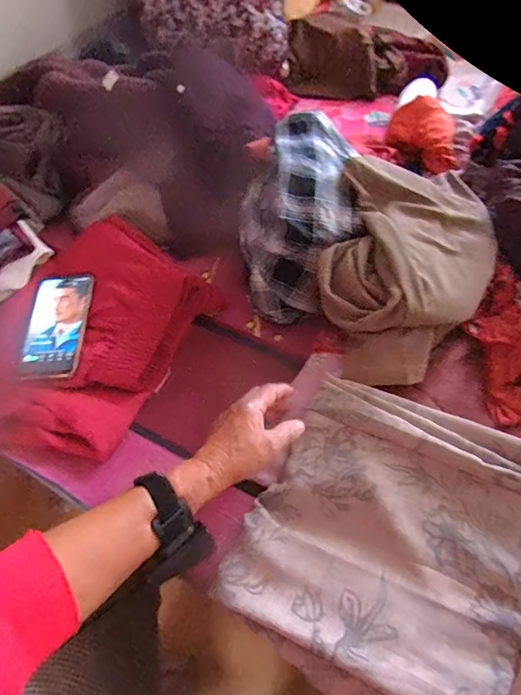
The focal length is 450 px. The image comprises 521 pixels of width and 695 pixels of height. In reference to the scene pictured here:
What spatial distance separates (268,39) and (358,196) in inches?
21.48

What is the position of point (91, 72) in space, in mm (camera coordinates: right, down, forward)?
(-273, -443, 728)

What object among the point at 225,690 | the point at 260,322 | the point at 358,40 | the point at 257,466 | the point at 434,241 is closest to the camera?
the point at 257,466

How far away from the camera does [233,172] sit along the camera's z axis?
70.4cm

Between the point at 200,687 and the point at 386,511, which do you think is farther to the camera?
the point at 200,687

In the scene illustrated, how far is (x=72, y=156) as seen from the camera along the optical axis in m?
0.733

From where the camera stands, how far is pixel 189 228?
71.1cm

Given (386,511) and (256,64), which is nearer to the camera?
(386,511)

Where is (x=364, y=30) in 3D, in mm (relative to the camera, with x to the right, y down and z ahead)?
(235, -717, 1021)

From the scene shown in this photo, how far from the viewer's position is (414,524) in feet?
1.513

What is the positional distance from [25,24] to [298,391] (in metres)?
0.949

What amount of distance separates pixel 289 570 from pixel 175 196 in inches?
22.11

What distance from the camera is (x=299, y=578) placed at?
438 millimetres

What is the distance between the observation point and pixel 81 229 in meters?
0.693

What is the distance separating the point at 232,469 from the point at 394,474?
18.0 centimetres

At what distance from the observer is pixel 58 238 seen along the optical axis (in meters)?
0.683

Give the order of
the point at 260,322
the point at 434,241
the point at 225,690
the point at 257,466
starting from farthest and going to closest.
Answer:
the point at 225,690 → the point at 260,322 → the point at 434,241 → the point at 257,466

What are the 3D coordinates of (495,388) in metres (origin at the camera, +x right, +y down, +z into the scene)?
(0.284, 0.050, 0.544)

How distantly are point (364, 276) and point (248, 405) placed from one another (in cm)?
22.2

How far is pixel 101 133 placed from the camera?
2.396 ft

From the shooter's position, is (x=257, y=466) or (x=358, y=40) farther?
(x=358, y=40)

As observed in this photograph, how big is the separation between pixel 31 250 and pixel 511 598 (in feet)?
2.295

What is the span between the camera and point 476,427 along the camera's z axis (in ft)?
1.617
